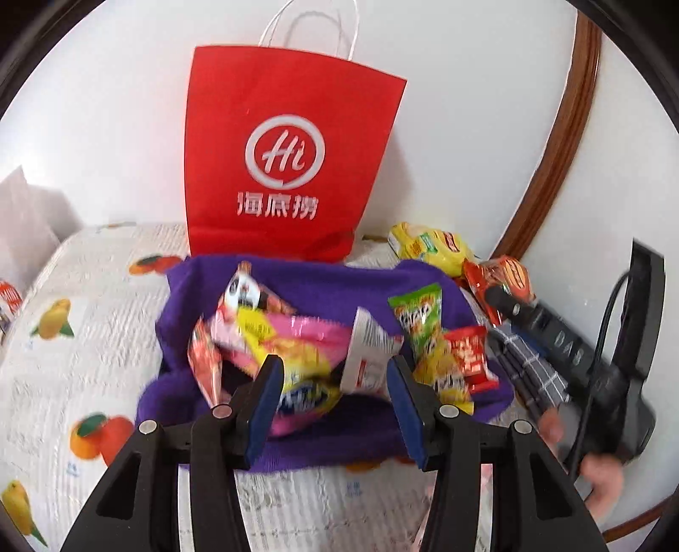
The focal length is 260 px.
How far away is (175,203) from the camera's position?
1.144ft

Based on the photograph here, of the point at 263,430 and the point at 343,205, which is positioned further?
the point at 343,205

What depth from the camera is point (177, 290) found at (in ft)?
0.735

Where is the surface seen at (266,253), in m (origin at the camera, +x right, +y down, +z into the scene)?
(-0.091, -0.054, 0.329)

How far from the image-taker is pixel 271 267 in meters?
0.291

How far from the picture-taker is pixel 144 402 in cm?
13.7

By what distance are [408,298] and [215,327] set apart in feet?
0.679

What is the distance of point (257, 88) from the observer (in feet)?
0.604

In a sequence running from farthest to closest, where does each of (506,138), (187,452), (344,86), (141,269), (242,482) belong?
(506,138), (141,269), (344,86), (242,482), (187,452)

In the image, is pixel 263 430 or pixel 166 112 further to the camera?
pixel 166 112

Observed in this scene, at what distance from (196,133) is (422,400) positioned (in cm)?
29.0

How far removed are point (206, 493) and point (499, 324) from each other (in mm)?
418

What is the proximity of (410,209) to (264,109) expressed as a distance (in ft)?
1.123

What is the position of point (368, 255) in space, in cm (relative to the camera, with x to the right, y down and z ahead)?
(5.3, -6.5, 42.8)

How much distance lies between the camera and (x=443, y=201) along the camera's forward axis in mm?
470

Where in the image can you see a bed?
(63, 276)

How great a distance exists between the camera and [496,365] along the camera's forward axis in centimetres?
24.7

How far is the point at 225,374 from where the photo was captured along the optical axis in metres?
0.206
